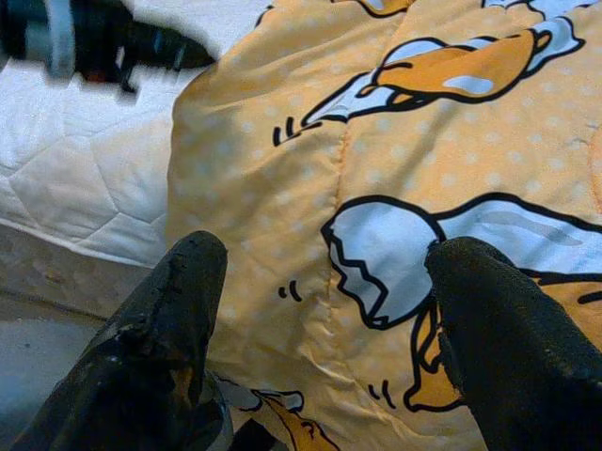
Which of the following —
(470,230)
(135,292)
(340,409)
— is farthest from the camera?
(340,409)

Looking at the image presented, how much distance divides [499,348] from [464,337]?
0.014m

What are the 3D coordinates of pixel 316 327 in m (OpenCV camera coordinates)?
(0.014, 0.089, 0.320)

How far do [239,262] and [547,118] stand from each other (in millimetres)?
261

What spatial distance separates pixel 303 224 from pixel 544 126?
0.625 feet

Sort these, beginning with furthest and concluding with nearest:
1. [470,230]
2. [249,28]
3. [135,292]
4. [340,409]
[249,28] > [340,409] > [470,230] > [135,292]

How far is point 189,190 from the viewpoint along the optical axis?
0.329 metres

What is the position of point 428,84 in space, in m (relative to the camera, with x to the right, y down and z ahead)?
(0.102, -0.109, 0.300)

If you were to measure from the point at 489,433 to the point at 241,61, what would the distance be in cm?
32.9

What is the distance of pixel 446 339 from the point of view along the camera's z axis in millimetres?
96

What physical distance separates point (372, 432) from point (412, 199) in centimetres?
19.7

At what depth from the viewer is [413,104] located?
0.289m

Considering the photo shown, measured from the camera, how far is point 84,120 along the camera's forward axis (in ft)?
1.375

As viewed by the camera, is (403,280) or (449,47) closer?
(403,280)

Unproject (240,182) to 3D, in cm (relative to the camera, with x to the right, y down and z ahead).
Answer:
(-4.9, -3.2, 31.0)

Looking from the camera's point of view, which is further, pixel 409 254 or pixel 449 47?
pixel 449 47

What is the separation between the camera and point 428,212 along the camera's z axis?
0.880 feet

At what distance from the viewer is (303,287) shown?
1.014 feet

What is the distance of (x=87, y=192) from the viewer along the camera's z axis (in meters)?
0.393

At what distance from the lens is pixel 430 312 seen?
0.278 metres

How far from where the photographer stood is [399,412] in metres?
0.296

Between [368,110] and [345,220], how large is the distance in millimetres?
88

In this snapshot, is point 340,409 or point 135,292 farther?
point 340,409
